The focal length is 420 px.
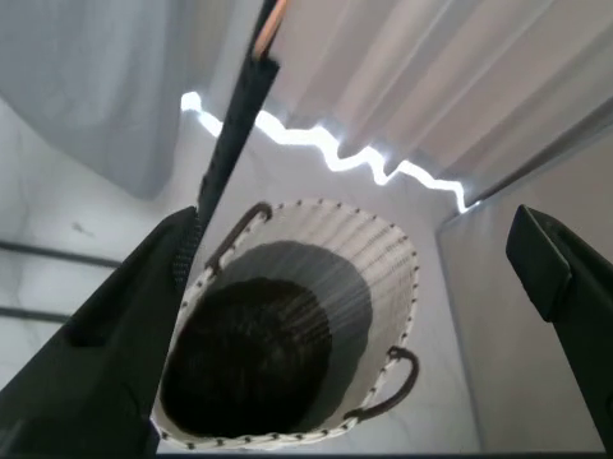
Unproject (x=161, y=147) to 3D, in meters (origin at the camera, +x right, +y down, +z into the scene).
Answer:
(-0.242, -0.138, 0.698)

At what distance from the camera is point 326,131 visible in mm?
1423

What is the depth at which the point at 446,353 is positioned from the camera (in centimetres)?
123.3

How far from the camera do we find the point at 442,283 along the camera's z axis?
1.38 m

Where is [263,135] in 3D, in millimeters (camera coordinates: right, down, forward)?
(-140, -308, 1361)

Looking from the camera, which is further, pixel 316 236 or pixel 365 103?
pixel 365 103

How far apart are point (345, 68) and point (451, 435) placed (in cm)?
107.6

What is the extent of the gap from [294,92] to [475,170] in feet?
2.42

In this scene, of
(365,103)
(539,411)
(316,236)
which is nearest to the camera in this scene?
(316,236)

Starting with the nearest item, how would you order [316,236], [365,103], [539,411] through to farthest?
[316,236] < [539,411] < [365,103]

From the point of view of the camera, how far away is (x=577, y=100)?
3.852 feet

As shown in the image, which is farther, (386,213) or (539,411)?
(386,213)

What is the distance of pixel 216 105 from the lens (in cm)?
124.9

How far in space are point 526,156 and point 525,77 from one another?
0.33 metres

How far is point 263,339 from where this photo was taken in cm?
102.2

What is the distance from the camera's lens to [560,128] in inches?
49.80

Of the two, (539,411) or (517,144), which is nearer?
(539,411)

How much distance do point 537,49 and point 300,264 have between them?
0.86m

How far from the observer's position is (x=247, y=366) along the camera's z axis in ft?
3.20

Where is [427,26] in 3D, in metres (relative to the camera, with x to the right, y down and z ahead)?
(0.313, -0.529, 1.054)

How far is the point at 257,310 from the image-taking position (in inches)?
39.94

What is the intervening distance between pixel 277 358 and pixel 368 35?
883mm

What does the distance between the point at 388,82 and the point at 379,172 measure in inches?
14.57
